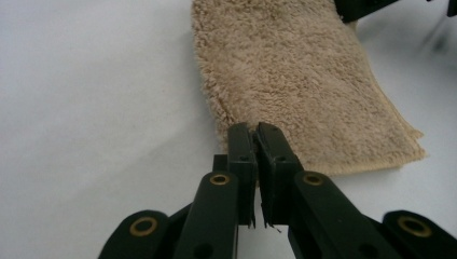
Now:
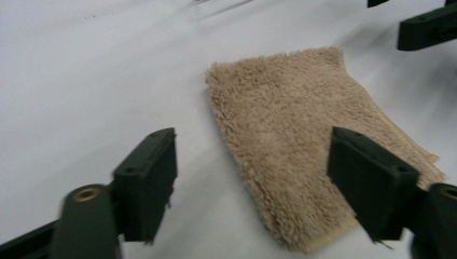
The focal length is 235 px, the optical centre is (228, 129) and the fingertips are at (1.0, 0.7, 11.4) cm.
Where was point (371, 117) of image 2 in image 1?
[361, 82]
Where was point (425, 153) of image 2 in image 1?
[409, 128]
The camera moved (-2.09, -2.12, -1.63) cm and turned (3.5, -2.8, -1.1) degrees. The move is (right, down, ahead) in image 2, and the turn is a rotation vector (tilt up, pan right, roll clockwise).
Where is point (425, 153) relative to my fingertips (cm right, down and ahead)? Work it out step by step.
Same point in image 1: (409, 128)
Lens distortion: small
With the camera's turn undone = (409, 128) rotated by (-3.5, 2.8, 1.1) degrees = (428, 146)
Parallax in y = 146 − 153 = -7 px, too small to triangulate
Estimated depth ≈ 17.6 cm
Right of the camera = (x − centre x) × depth / focal length = (425 − 228) × 17.6 / 235 = 14.8 cm
Down from the camera = (y − centre y) × depth / focal length = (153 − 129) × 17.6 / 235 = 1.8 cm
Offset = (right, down, depth) − fingertips = (14.8, 1.8, 17.6) − (1.0, 0.7, 11.4) = (13.8, 1.1, 6.2) cm
Would closing now pinch that exact spot? no
